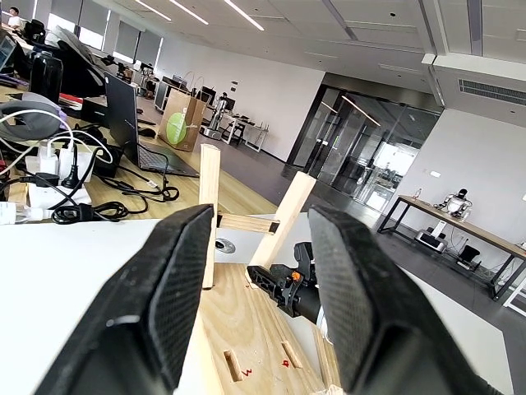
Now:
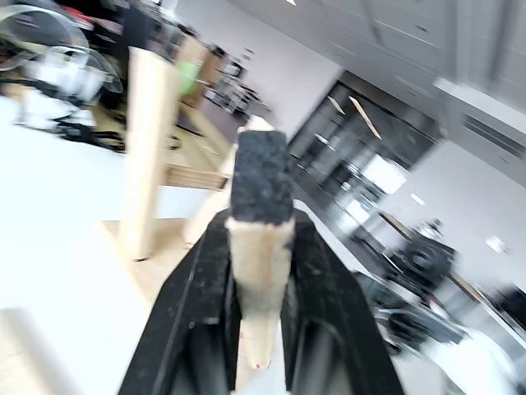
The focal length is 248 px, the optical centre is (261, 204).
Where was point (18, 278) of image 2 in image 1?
[34, 378]
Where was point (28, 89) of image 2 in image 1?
[25, 184]
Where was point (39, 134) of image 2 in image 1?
[41, 226]
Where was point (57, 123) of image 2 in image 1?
[53, 211]
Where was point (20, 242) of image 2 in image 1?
[33, 340]
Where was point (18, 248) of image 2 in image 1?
[31, 347]
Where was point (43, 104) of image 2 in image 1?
[41, 196]
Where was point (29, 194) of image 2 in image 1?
[37, 288]
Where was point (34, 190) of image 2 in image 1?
[41, 283]
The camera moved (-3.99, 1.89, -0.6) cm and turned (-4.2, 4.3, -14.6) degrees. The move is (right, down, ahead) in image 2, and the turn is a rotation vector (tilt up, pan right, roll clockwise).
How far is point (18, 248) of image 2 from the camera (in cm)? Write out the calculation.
Match in image 1: (31, 347)
Lens distortion: small
With the camera's turn undone = (31, 347) rotated by (4.2, -4.3, 14.6) degrees = (-27, 267)
Shift in x = -27 - 18 = -45 px
Pixels from centre = -27 - 261 = -288 px
Depth = (focal length * move right - pixels from centre * move ahead) / shift = (248 * (-3.99) - (-288) * (-0.6)) / (-45) = (-989.52 - 172.8) / (-45) = -1162.32 / (-45) = 25.8 cm
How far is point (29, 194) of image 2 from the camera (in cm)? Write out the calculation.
Match in image 1: (37, 288)
Lens distortion: small
With the camera's turn undone = (37, 288) rotated by (4.2, -4.3, 14.6) degrees = (-9, 209)
Shift in x = -9 - 29 = -38 px
Pixels from centre = -9 - 261 = -270 px
Depth = (focal length * move right - pixels from centre * move ahead) / shift = (248 * (-3.99) - (-270) * (-0.6)) / (-38) = (-989.52 - 162) / (-38) = -1151.52 / (-38) = 30.3 cm
